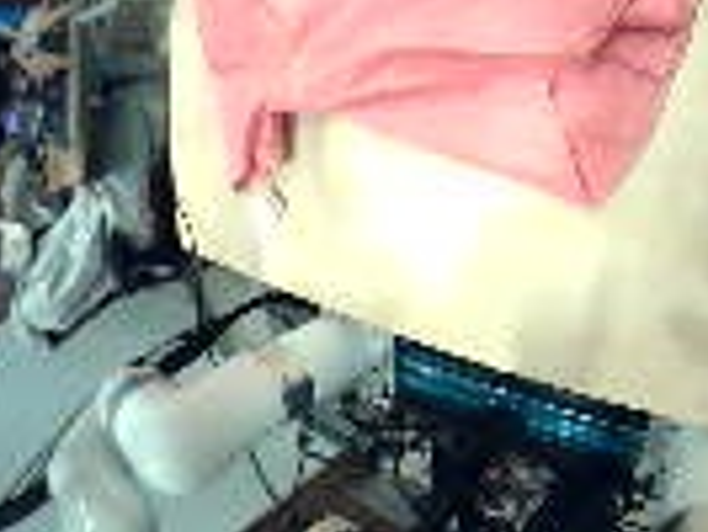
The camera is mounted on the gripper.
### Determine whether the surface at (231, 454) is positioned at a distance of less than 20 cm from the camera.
no

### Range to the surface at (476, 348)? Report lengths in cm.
38.7 cm

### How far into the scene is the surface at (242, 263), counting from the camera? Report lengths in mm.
649 mm

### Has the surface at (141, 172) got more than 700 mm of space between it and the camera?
yes

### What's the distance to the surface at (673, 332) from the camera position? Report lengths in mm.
249 mm

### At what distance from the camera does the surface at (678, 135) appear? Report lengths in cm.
21.1 cm

